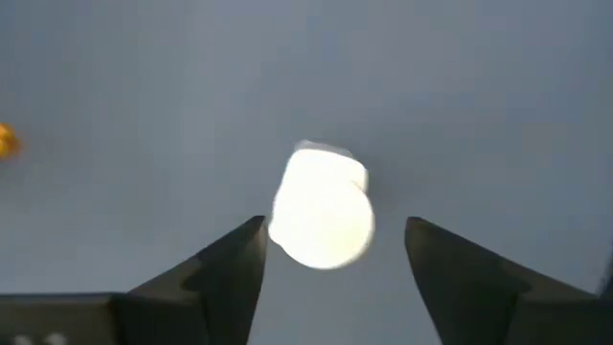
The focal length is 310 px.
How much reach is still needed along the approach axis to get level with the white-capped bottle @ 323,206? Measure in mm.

12 millimeters

